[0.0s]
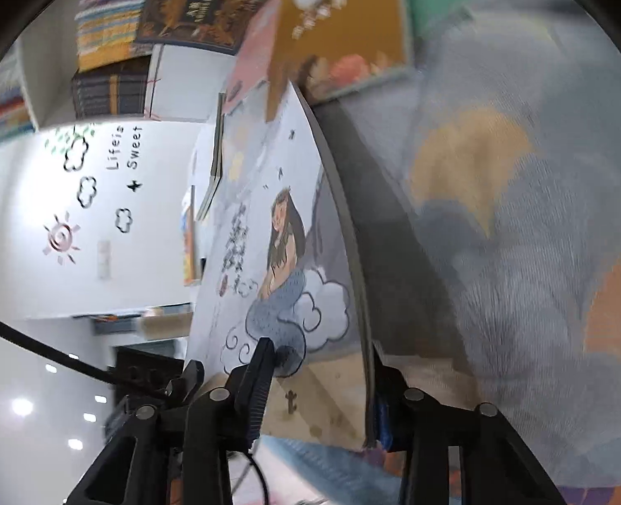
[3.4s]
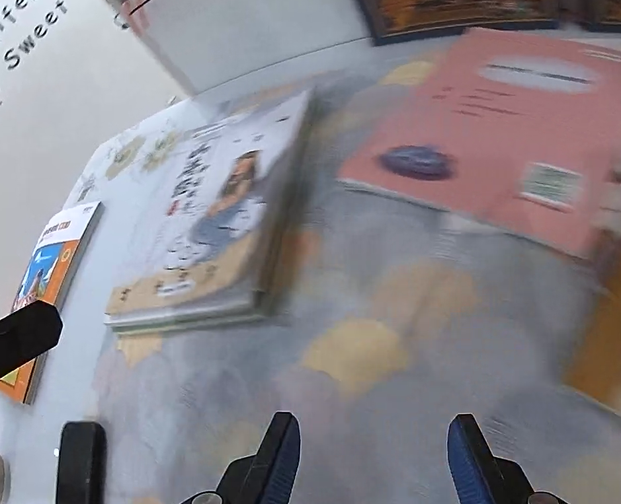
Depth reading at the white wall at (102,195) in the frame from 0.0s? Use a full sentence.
The white wall at (102,195) in the frame from 0.0s sits 1.319 m from the camera.
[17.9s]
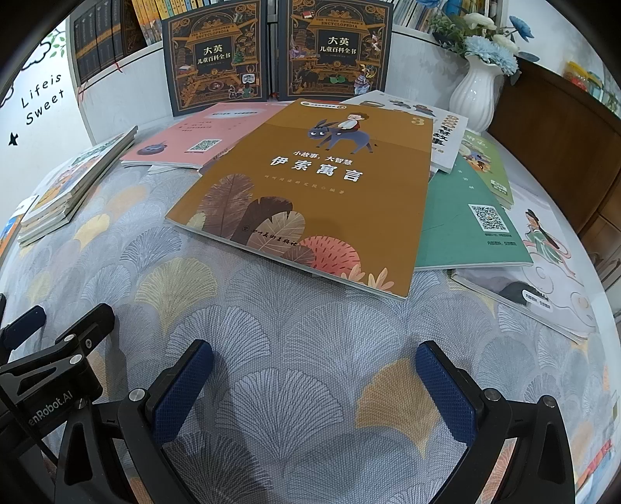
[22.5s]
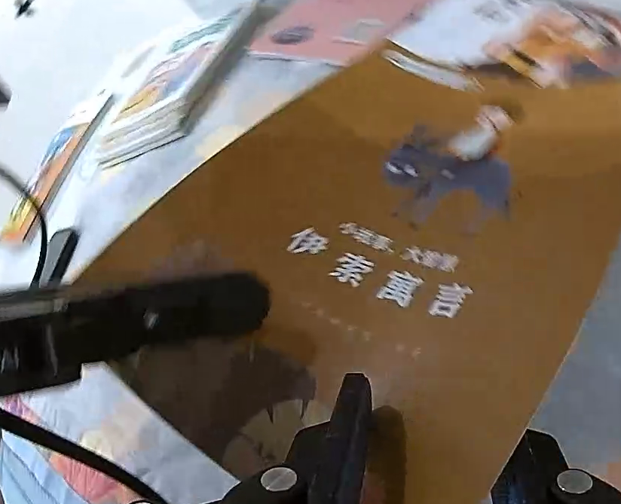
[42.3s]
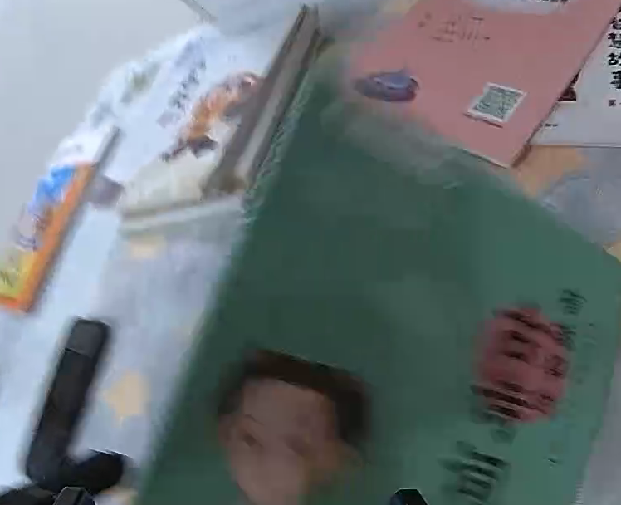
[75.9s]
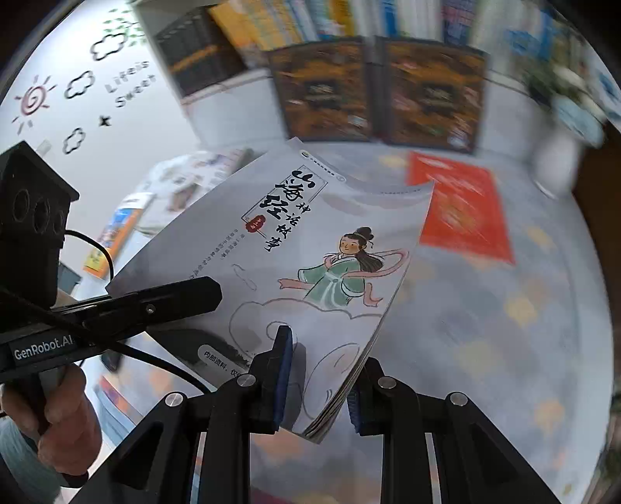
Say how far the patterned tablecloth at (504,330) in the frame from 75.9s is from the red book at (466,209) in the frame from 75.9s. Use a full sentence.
Between the patterned tablecloth at (504,330) in the frame from 75.9s and the red book at (466,209) in the frame from 75.9s, the distance is 0.185 m.
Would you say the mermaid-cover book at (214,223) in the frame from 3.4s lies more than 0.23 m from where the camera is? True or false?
True.
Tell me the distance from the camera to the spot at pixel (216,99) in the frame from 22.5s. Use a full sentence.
The camera is separated from the spot at pixel (216,99) in the frame from 22.5s by 0.440 m.
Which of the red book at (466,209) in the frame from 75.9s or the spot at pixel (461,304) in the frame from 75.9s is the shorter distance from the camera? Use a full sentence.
When the red book at (466,209) in the frame from 75.9s and the spot at pixel (461,304) in the frame from 75.9s are compared by distance to the camera, the closer is the spot at pixel (461,304) in the frame from 75.9s.
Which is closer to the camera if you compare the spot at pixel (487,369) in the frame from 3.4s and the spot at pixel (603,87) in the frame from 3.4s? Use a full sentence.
Checking the spot at pixel (487,369) in the frame from 3.4s against the spot at pixel (603,87) in the frame from 3.4s, the one with less depth is the spot at pixel (487,369) in the frame from 3.4s.
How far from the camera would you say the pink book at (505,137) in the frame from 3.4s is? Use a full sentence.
The depth of the pink book at (505,137) in the frame from 3.4s is 0.236 m.
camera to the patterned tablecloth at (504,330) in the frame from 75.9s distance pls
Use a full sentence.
As far as I can tell, the patterned tablecloth at (504,330) in the frame from 75.9s is 0.207 m from the camera.
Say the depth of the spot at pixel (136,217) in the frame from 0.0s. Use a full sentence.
Looking through the camera, the spot at pixel (136,217) in the frame from 0.0s is about 1.452 m away.
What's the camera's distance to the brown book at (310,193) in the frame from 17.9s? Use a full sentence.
The brown book at (310,193) in the frame from 17.9s has a depth from the camera of 0.146 m.
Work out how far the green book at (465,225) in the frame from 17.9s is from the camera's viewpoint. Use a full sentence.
The range from the camera to the green book at (465,225) in the frame from 17.9s is 0.140 m.
